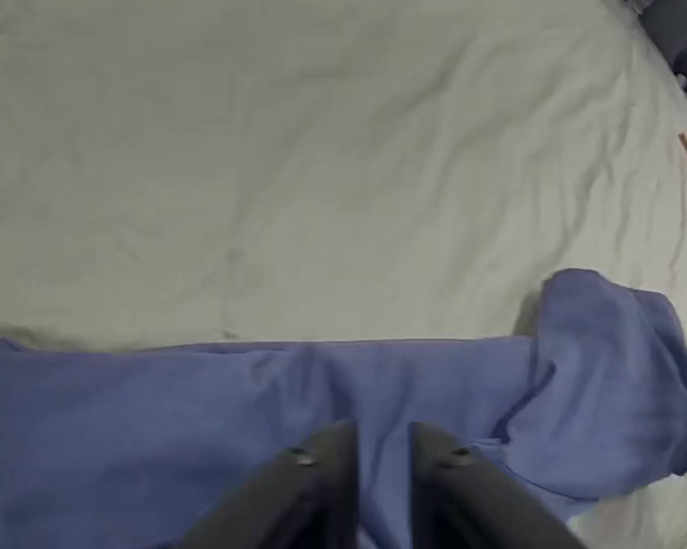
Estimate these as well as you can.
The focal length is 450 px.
**Question:** If I'm looking through this camera, how far away is the spot at [37, 459] (metres)? Use a full sentence.
**Answer:** The spot at [37, 459] lies at roughly 0.143 meters from the camera.

**Question:** Is the camera closer to the spot at [343, 307] than to the spot at [194, 354]? Reply YES or NO.
**Answer:** NO

**Question:** Please report the distance between the lens and the spot at [146, 409]. (in metres) Use a full sentence.
**Answer:** From the viewpoint of this photo, the spot at [146, 409] is 0.168 meters away.

**Question:** Can you tell how far the spot at [111, 85] is from the camera (metres)? Use a full sentence.
**Answer:** The picture puts the spot at [111, 85] at a depth of 0.209 meters.

**Question:** Looking at this photo, what's the depth of the spot at [123, 305] (metres)? Use a full sentence.
**Answer:** The z-distance from the camera to the spot at [123, 305] is 0.182 meters.

**Question:** If I'm looking through this camera, how far away is the spot at [142, 52] (metres)? Use a full sentence.
**Answer:** The camera is separated from the spot at [142, 52] by 0.224 meters.

**Question:** Between the spot at [194, 354] and the spot at [37, 459], how far is it (metres)? Use a full sentence.
**Answer:** The distance from the spot at [37, 459] to the spot at [194, 354] is 0.080 meters.

